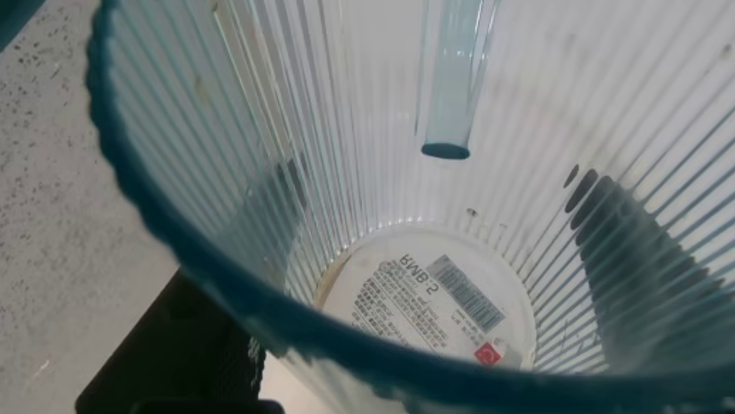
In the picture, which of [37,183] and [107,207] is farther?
[107,207]

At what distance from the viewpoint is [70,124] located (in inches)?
11.02

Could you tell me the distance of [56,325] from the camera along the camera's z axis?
1.292ft

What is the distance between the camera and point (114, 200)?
37.2 cm

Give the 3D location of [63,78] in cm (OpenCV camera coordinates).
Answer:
(-16.4, -6.9, 25.6)

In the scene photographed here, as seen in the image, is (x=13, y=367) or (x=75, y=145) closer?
(x=75, y=145)

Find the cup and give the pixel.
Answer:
[511, 156]

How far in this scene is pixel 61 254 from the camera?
347 mm

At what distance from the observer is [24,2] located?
0.116 m

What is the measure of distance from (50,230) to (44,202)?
0.100 ft

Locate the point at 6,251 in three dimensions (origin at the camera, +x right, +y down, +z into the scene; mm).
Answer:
(-218, 27, 289)

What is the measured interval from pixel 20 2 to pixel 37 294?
300mm

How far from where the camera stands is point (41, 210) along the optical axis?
0.979ft

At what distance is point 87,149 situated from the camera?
307mm

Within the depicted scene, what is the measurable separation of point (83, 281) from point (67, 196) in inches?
4.49

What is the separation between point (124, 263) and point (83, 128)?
0.647 ft

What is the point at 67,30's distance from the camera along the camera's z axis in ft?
0.789
